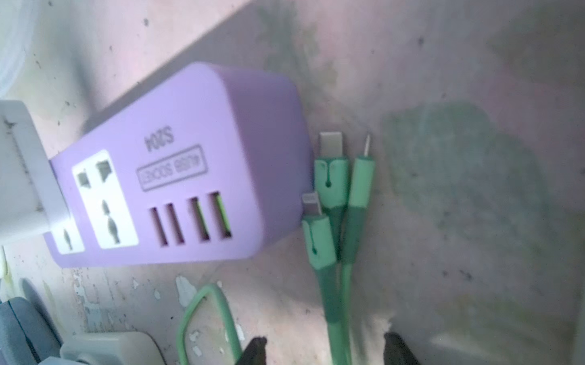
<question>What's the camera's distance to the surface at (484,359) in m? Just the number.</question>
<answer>0.074</answer>
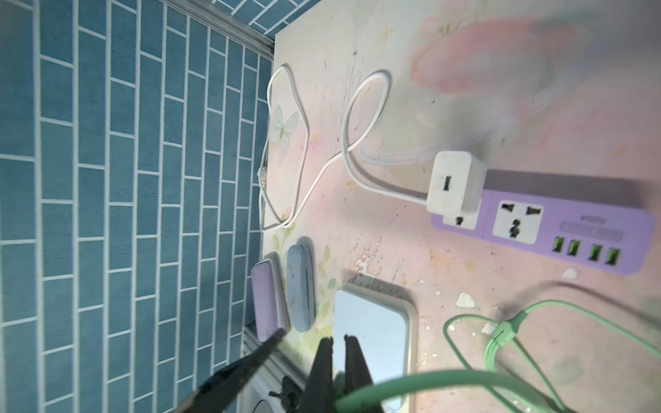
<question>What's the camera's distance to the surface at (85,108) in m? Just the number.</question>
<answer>0.412</answer>
